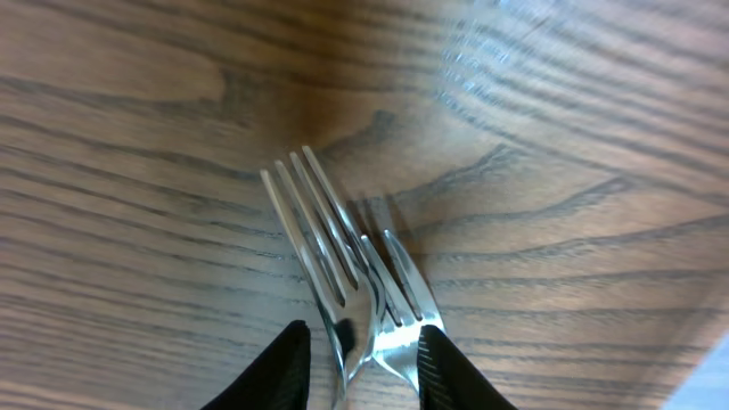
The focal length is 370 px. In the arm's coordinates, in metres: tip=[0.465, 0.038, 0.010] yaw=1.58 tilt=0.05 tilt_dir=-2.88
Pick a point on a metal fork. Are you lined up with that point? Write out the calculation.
Metal fork: pixel (327, 248)
Where the gripper would land: (363, 306)
Offset right in the picture ~ -0.010 m
Offset up in the picture ~ 0.018 m
Picture right, in the arm's axes = (cos(yaw), sin(yaw)) = (cos(1.58), sin(1.58)) = (-0.009, 1.000)
Picture up, in the arm's axes = (-sin(yaw), cos(yaw)) = (-1.000, -0.009)
Move = offset right * picture right + offset up * picture up = -0.010 * (-0.009, 1.000) + 0.018 * (-1.000, -0.009) = (-0.018, -0.010) m
Goal = tip + move = (0.465, 0.038) + (-0.018, -0.010) = (0.447, 0.028) m
Distance to move = sqrt((-0.018)**2 + (-0.010)**2) = 0.021 m
Lined up (within 0.02 m)? 0.021 >= 0.02, so no
